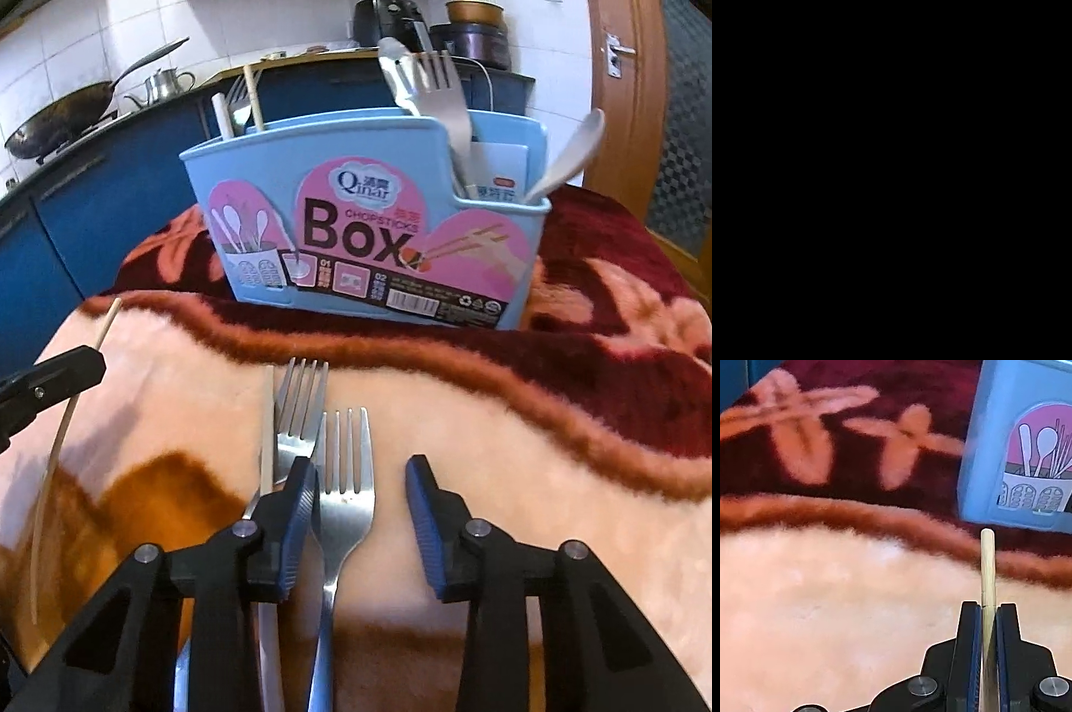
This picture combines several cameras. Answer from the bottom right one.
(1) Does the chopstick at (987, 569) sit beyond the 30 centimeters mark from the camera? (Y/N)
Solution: N
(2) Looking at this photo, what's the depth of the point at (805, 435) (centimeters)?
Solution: 26.6 centimeters
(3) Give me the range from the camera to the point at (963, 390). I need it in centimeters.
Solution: 34.7 centimeters
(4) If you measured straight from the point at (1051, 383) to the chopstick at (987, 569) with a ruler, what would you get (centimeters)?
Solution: 9.4 centimeters
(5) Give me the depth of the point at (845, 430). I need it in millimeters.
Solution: 274 millimeters
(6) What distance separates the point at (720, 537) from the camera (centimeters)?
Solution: 19.3 centimeters
